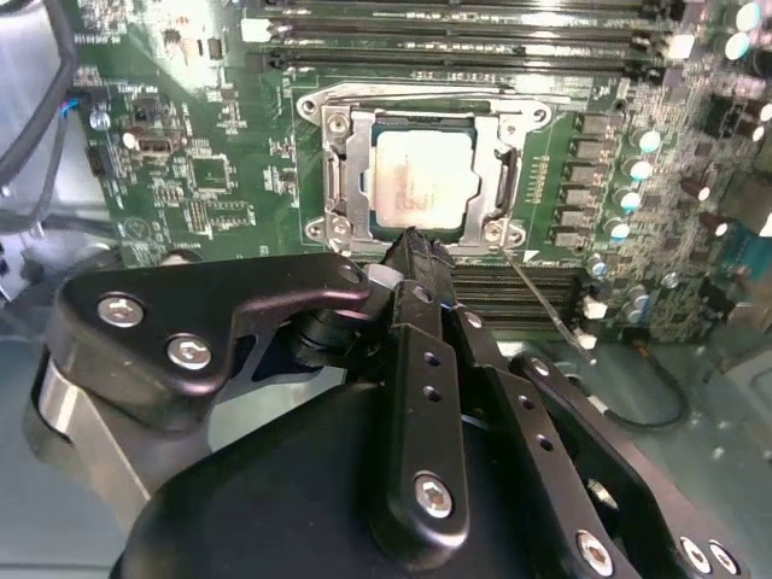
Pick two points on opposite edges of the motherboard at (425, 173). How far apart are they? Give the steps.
Physical size ≈ 28.4 cm
Endpoints: (94, 173), (764, 173)
Size in pixels = 764 − 94 = 670 px
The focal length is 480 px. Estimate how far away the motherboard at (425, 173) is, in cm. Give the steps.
Depth = focal length × physical size / size in pixels = 480 × 28.4 / 670 = 20.3 cm
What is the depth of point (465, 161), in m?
0.20
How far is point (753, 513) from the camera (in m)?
0.18
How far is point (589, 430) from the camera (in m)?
0.10
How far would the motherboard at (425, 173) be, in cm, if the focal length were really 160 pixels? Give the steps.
Depth = focal length × physical size / size in pixels = 160 × 28.4 / 670 = 6.8 cm
